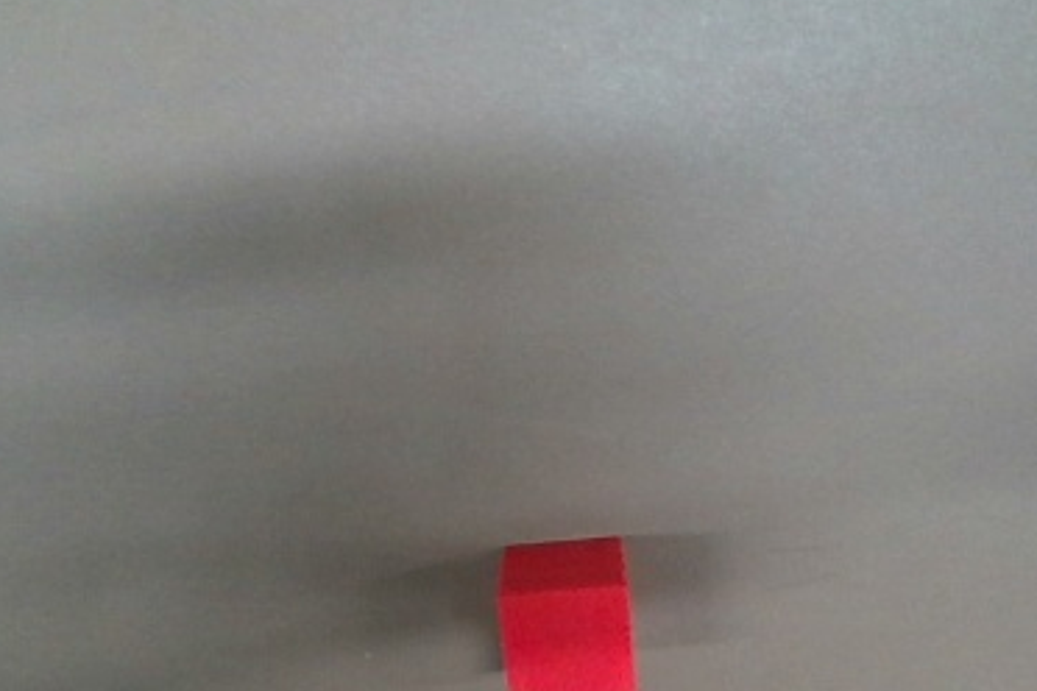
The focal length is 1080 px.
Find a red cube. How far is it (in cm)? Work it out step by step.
Pixel: (561, 592)
Endpoints: (503, 629), (631, 619)
Size in pixels = √((631 − 503)² + (629 − 619)²) = 128 px
Actual size ≈ 3.4 cm
Distance from the camera = focal length × actual size ÷ size in pixels = 1080 × 3.4 ÷ 128 = 28.7 cm
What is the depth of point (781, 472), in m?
0.312
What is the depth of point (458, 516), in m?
0.315
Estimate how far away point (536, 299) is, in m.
0.296
